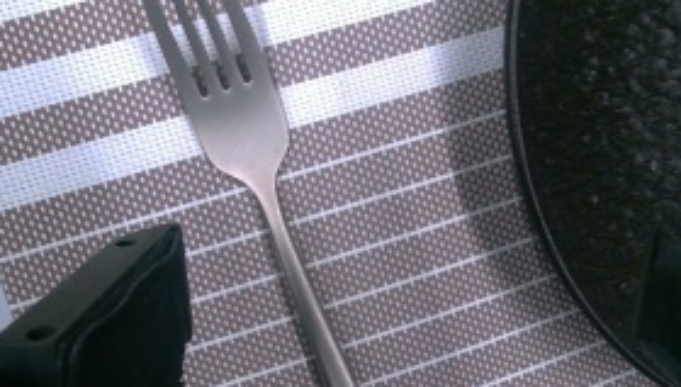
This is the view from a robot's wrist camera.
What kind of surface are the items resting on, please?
A striped woven mat or cloth
Quick one: depth of point (329, 198) in centimeters?
14.8
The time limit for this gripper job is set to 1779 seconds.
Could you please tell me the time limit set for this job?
1779 seconds
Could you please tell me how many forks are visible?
One fork
distance from point (329, 198) to point (414, 380) in centimeters?
5.9
Any idea how far the silver fork at (261, 161) is from the brown striped placemat at (434, 225) in centimeters?
5.2
Determine whether the silver fork at (261, 161) is located at a distance greater than 6 centimeters from the camera. Yes or no?
Yes.
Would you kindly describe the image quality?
The image is somewhat soft and grainy, but the main items are still easy to make out.
